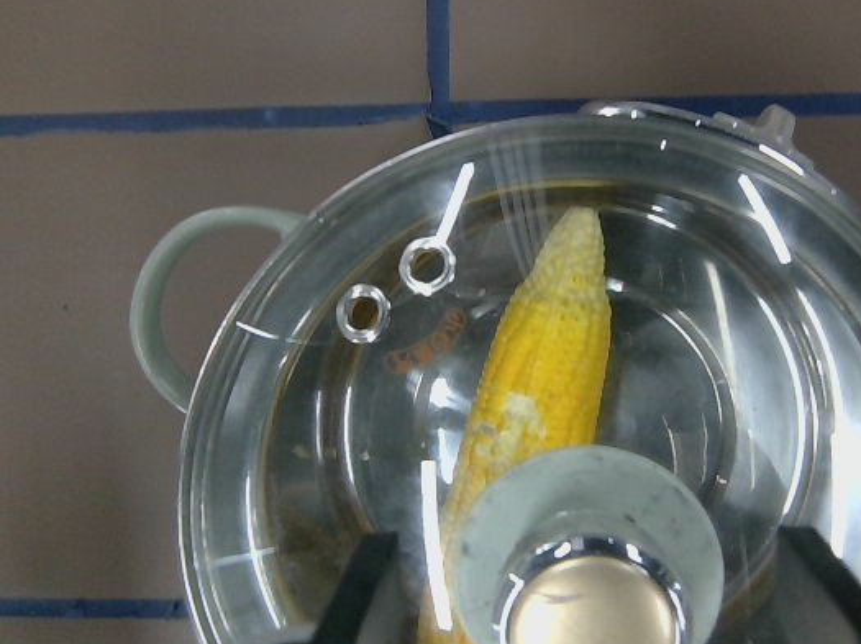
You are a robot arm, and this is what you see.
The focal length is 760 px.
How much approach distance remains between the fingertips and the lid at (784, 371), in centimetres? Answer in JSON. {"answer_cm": 13.7}
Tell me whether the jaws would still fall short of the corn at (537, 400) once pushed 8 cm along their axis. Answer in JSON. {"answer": true}
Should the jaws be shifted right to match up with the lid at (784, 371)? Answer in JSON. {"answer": true}
